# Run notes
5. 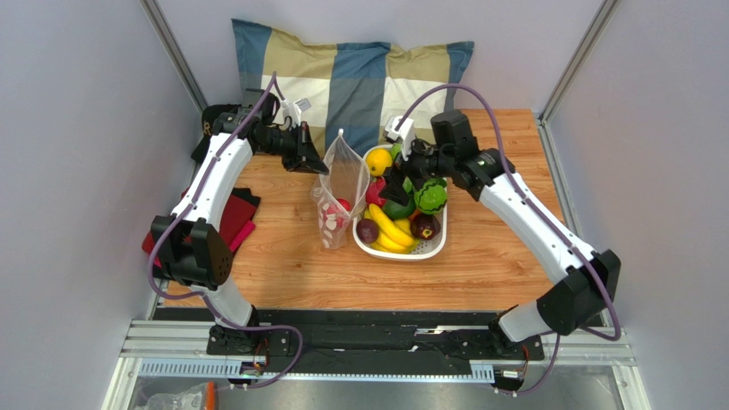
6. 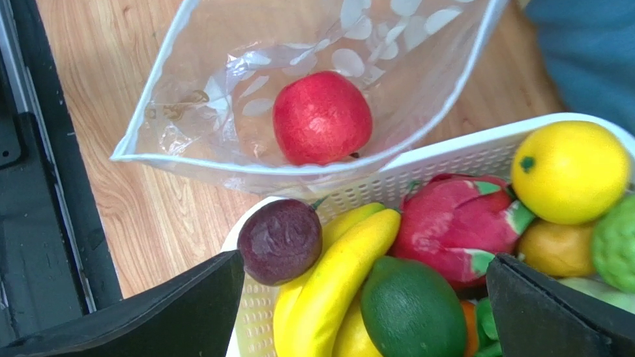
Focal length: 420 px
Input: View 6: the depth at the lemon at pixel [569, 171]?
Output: Around 11.4 inches.
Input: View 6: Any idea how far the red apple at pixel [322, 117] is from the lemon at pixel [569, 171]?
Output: I'd say 7.0 inches.
